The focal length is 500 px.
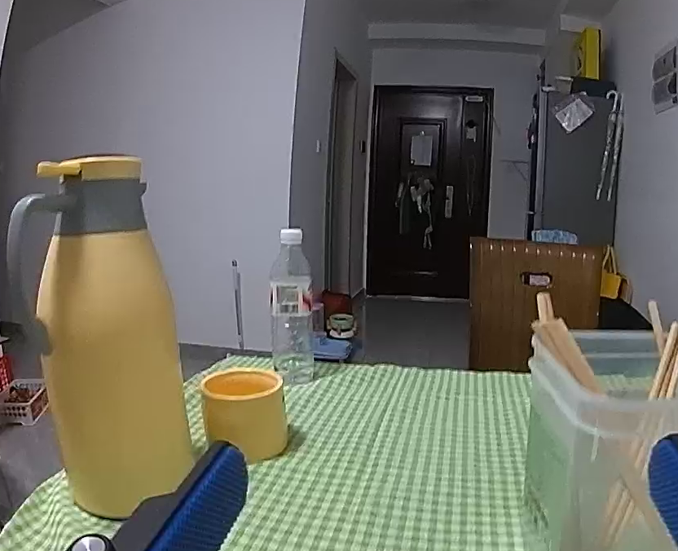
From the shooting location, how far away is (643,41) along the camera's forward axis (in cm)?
228.5

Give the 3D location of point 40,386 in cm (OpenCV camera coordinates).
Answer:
(-164.9, 55.1, 231.7)

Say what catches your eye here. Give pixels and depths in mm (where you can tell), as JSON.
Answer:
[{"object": "clear water bottle", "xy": [291, 308]}, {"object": "yellow cup", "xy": [246, 409], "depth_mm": 505}, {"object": "yellow thermos jug", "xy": [107, 338], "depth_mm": 378}, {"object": "clear plastic container", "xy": [621, 462]}]

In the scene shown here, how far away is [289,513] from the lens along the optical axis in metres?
0.422

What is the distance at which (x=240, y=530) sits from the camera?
393 millimetres

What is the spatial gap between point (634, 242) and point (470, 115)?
101.71 inches

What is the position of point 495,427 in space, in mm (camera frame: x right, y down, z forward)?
(190, 190, 582)

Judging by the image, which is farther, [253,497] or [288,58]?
[288,58]

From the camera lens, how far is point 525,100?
4.475 meters

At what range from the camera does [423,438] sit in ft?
1.855

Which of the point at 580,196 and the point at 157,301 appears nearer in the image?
the point at 157,301

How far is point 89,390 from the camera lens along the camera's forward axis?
376 millimetres

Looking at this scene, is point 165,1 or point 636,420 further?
point 165,1

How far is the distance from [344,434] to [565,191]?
2847 mm

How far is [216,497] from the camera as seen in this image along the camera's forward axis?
100 mm

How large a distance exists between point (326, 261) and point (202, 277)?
1119mm

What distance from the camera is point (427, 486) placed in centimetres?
46.1

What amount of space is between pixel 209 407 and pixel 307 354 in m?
0.253
